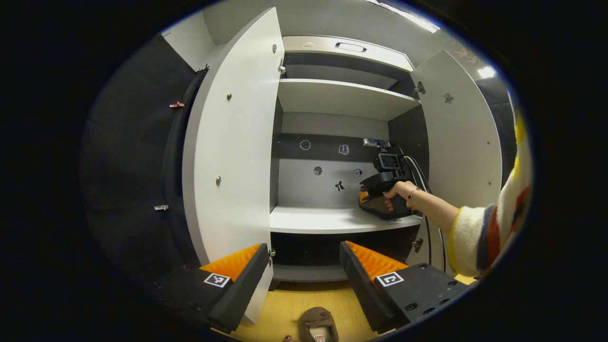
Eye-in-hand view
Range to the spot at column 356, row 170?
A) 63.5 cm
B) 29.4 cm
A)
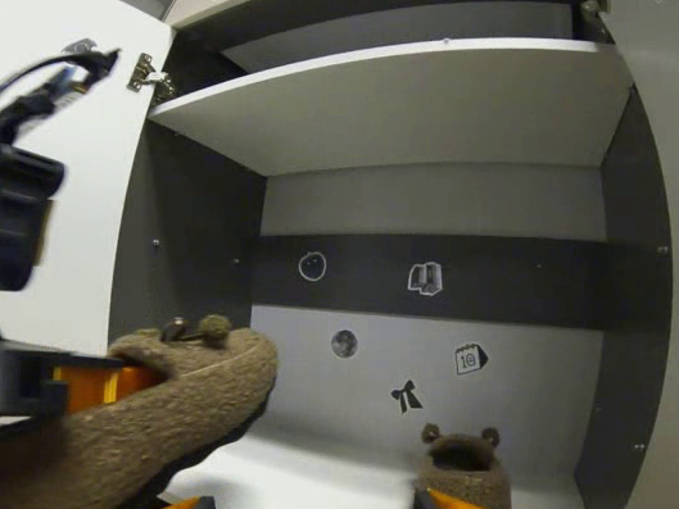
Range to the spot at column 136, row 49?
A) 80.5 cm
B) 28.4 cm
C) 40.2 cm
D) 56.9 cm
C)
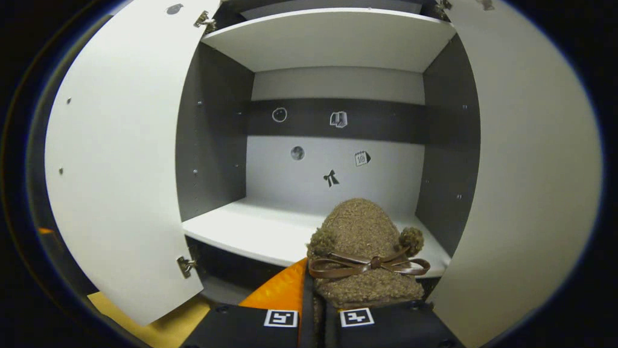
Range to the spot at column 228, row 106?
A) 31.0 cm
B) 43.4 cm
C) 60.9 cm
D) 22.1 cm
B)
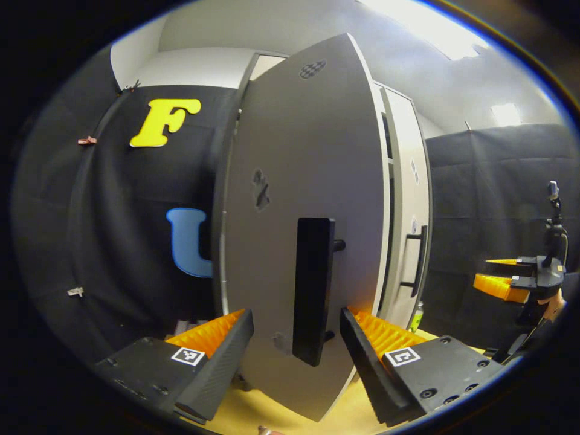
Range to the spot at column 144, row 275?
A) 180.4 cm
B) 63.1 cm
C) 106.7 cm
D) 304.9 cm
B)
